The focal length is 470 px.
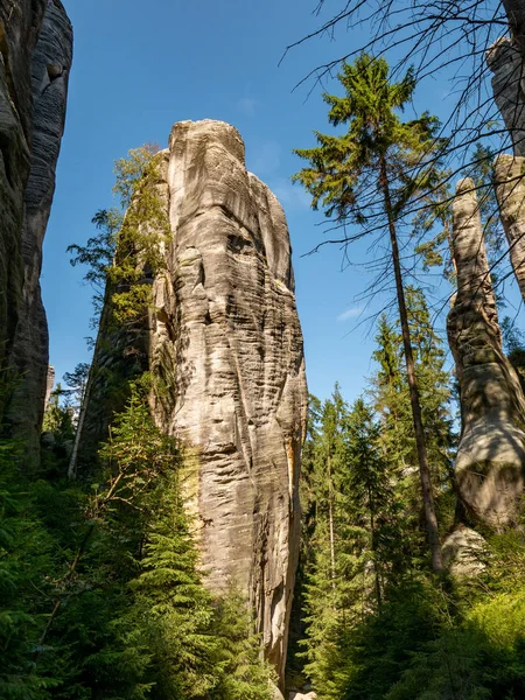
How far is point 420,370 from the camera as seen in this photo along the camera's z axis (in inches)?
838

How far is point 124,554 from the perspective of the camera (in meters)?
9.00

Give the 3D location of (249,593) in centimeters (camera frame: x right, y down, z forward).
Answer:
(-32, 582, 1130)

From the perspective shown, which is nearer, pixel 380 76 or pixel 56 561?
pixel 56 561

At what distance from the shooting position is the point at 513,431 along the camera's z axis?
1510 cm

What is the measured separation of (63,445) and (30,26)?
13.7 metres

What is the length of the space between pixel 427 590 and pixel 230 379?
22.8ft

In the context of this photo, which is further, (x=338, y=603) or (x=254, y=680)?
(x=338, y=603)

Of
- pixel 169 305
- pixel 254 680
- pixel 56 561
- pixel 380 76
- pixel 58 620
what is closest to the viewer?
pixel 58 620

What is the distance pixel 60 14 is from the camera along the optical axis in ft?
69.3

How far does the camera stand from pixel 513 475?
45.3 ft

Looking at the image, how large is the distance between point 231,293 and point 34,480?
7357 millimetres

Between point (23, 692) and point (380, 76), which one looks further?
point (380, 76)

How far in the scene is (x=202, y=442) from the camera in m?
12.4

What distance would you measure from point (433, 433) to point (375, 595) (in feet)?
24.4

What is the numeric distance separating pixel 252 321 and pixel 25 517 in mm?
9785

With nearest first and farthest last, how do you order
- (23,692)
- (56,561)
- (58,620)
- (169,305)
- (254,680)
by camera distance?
(23,692) < (58,620) < (56,561) < (254,680) < (169,305)

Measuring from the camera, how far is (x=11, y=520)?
14.1 feet

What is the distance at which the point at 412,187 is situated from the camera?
2791 mm

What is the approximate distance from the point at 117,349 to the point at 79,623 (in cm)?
1215

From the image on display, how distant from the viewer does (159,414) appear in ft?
48.8

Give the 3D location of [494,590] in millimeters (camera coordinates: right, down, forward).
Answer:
(5023, 5225, 10234)

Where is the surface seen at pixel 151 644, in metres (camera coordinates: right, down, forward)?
(-1.69, 4.47, 7.16)
